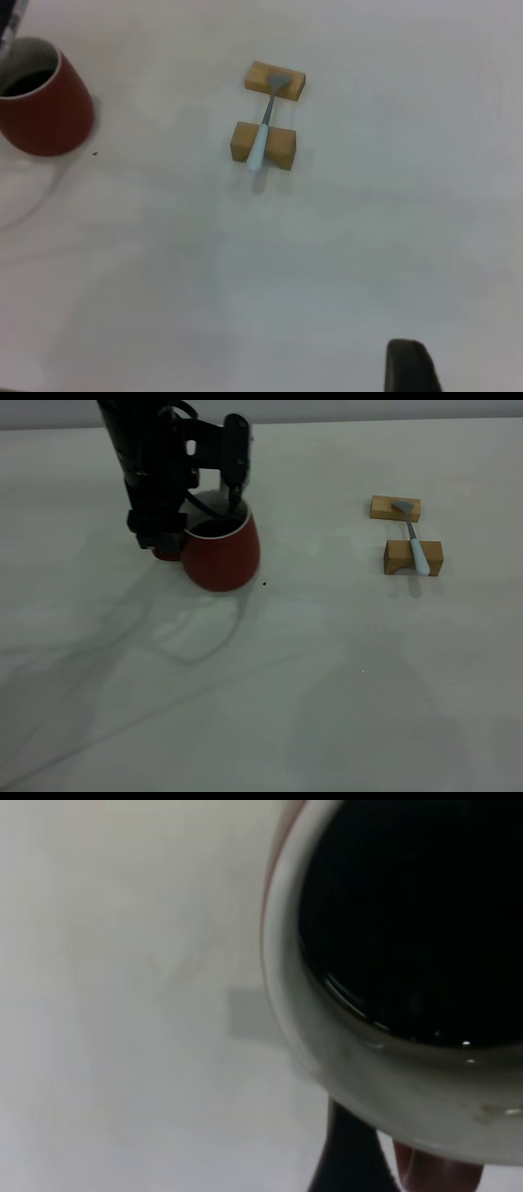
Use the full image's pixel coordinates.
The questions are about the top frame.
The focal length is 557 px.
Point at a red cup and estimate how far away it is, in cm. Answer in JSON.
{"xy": [46, 107], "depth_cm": 51.1}
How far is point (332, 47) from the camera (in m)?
0.64
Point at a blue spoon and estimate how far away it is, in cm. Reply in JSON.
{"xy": [260, 140], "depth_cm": 52.8}
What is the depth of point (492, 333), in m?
0.47
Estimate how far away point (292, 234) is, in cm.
51.6
